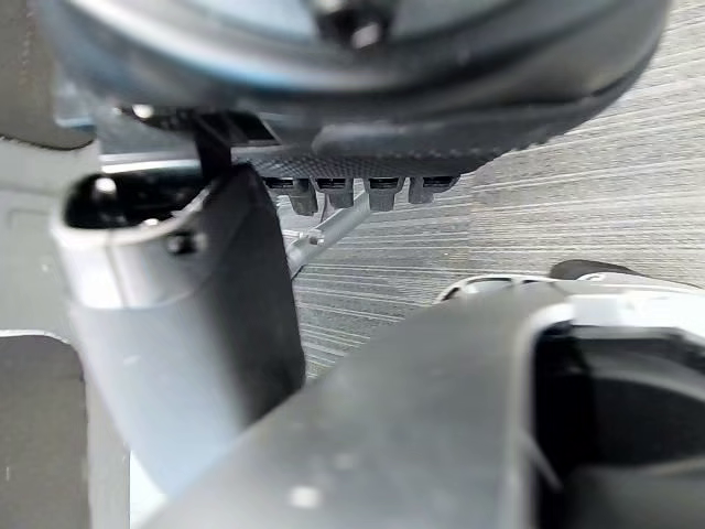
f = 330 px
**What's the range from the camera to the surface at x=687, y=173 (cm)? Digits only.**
43.9

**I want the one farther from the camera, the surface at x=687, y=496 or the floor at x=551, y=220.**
floor at x=551, y=220

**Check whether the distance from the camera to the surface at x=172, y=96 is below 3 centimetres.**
no

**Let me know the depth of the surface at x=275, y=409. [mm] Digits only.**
65

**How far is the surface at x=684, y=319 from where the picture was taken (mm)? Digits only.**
186

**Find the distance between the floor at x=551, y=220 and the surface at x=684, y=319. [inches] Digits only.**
15.8

